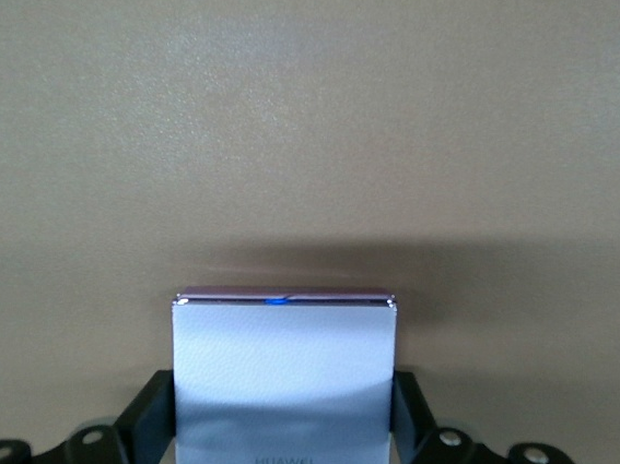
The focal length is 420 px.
Input: please estimate depth for the spot at pixel (56, 254)
Output: 6.1 inches or so.
Input: How much distance separates the camera from the phone at (282, 353)?
Output: Approximately 5.5 inches.
Input: What's the camera's distance to the spot at pixel (608, 126)?
Output: Somewhere near 5.7 inches.
Input: What's the camera's distance to the spot at pixel (230, 85)?
Output: I'd say 5.8 inches.
Input: How far does the camera sit from the spot at pixel (57, 312)?
Output: Approximately 6.2 inches.
Input: Give the depth of the spot at pixel (288, 88) relative to the camera.
Output: 5.8 inches or so.
Input: Guess how far the spot at pixel (253, 442) is from the lens.
Output: Roughly 5.6 inches from the viewpoint.
